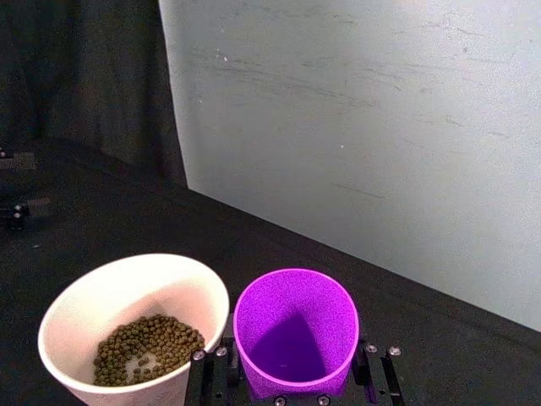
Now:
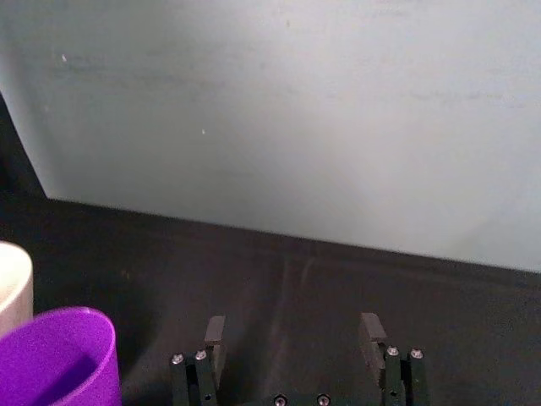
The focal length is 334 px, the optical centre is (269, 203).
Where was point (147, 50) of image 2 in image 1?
[304, 60]
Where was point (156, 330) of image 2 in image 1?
hidden
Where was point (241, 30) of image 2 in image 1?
[408, 51]
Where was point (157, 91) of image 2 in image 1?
[305, 100]
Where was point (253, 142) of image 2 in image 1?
[392, 166]
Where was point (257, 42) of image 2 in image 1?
[423, 66]
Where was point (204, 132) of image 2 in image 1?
[342, 146]
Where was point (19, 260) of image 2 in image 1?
[209, 278]
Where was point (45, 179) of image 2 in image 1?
[185, 161]
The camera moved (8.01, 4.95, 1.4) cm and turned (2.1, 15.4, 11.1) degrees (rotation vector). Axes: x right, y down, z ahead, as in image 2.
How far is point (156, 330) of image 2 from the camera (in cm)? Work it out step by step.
Match in image 1: hidden, so can't triangulate
Depth: about 28.8 cm
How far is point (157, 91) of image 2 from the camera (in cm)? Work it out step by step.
Match in image 1: (305, 100)
Lens distortion: small
Corrected for the turn = (305, 100) rotated by (-2.1, -15.4, -11.1) degrees = (196, 116)
Parallax in x = 196 - 157 = 39 px
Pixels from centre = 196 - 269 = -73 px
Depth = (focal length * move right - pixels from centre * move ahead) / parallax = (334 * 8.01 - (-73) * 1.4) / 39 = (2675.34 - (-102.2)) / 39 = 2777.54 / 39 = 71.2 cm
